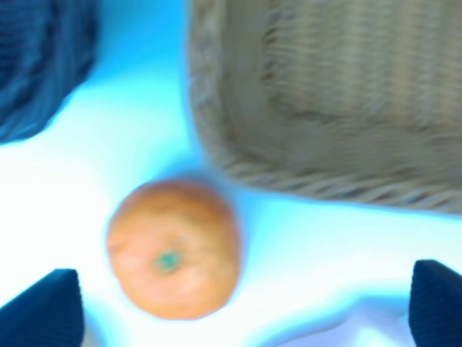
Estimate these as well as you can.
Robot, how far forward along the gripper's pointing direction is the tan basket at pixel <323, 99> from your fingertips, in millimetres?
130 millimetres
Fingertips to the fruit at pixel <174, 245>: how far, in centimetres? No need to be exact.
9 centimetres
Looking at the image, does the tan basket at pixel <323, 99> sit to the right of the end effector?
Yes
